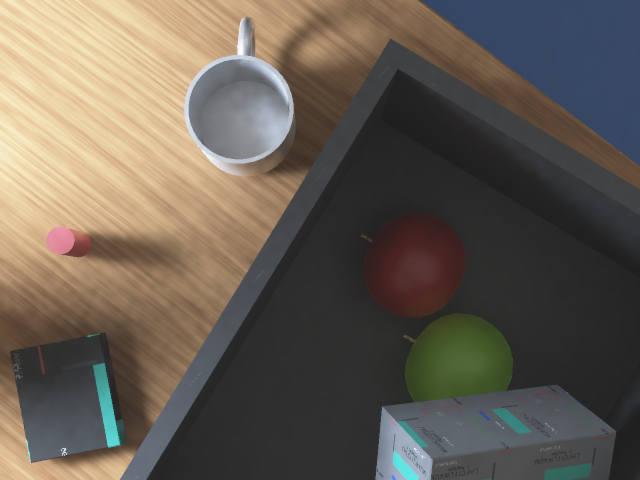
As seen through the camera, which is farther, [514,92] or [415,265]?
[514,92]

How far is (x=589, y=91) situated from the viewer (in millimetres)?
1701

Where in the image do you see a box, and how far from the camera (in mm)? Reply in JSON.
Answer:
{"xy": [68, 397], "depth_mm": 939}

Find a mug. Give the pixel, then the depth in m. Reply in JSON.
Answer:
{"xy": [241, 110], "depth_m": 0.973}

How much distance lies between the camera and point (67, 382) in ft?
3.081

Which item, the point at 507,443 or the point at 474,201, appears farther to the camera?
the point at 474,201

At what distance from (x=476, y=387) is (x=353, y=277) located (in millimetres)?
142

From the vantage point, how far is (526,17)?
5.596ft

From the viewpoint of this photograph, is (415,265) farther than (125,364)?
No

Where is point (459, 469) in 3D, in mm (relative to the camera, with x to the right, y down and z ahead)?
(85, 140, 753)

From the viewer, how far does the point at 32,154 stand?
3.198ft

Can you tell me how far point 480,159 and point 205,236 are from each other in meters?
0.230

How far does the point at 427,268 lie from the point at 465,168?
109 mm

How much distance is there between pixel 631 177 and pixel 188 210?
351 mm

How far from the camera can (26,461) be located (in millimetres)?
963

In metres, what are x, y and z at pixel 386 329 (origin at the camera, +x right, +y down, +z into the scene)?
(0.052, 0.070, 0.966)

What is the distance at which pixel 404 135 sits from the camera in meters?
0.973

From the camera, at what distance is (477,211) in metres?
0.970

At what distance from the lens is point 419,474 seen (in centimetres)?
75.9
